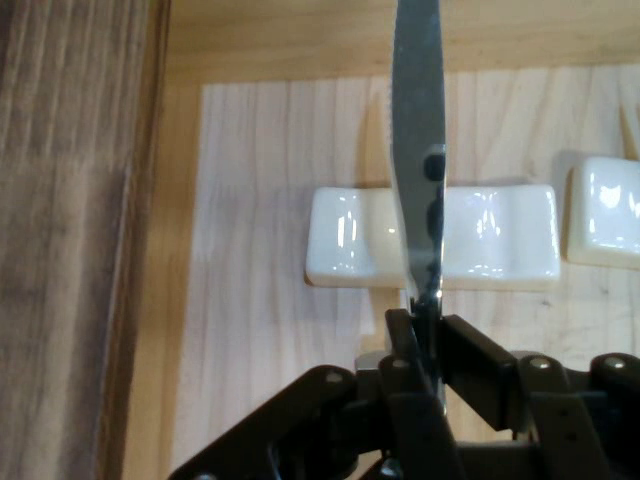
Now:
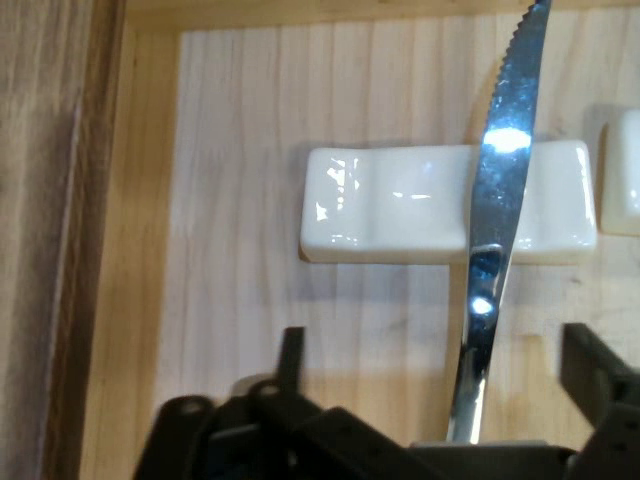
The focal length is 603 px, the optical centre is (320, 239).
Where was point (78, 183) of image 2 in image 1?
[127, 226]
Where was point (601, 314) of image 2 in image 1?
[568, 332]
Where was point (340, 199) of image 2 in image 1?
[340, 232]
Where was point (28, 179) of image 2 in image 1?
[87, 223]
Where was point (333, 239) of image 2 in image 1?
[334, 267]
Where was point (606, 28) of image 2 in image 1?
[573, 84]
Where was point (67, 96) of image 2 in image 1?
[119, 156]
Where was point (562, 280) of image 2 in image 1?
[533, 304]
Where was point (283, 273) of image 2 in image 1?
[291, 296]
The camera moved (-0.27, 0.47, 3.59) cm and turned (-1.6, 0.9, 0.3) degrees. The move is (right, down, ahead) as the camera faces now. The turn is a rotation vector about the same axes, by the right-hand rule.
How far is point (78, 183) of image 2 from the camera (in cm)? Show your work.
Same point in image 1: (127, 226)
Lens distortion: small
Corrected for the turn = (127, 226) rotated by (1.6, -0.9, -0.3) degrees = (116, 210)
Shift in x = 116 - 78 = 38 px
Pixels from centre = 116 - 320 = -204 px
Depth = (focal length × move right - pixels from centre × move ahead) / shift = (603 × (-0.27) - (-204) × 3.59) / 38 = (-162.81 - (-732.36)) / 38 = 569.55 / 38 = 15.0 cm
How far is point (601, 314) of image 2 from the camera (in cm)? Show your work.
Same point in image 1: (568, 332)
Lens distortion: small
Corrected for the turn = (568, 332) rotated by (1.6, -0.9, -0.3) degrees = (556, 313)
Shift in x = 556 - 601 = -45 px
Pixels from centre = 556 - 320 = 236 px
Depth = (focal length × move right - pixels from centre × move ahead) / shift = (603 × (-0.27) - 236 × 3.59) / (-45) = (-162.81 - 847.24) / (-45) = -1010.05 / (-45) = 22.4 cm
